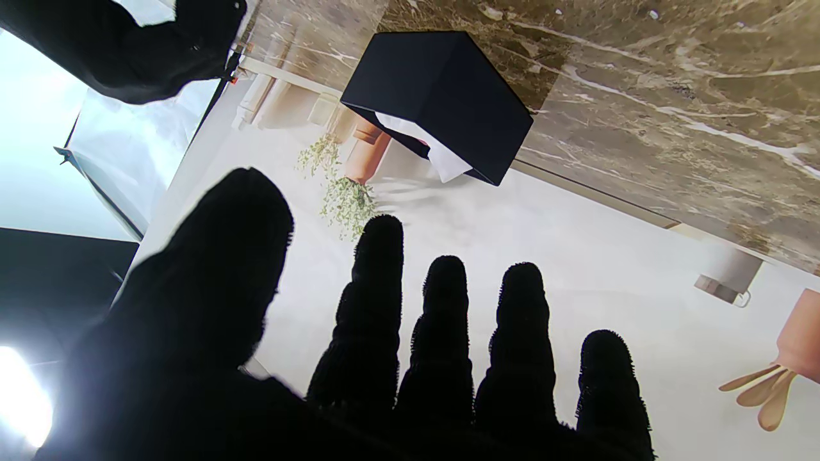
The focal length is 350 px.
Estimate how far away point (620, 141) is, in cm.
29.6
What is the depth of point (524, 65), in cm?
25.8
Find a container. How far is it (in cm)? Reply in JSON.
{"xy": [442, 96], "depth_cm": 26.2}
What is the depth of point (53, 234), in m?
2.386
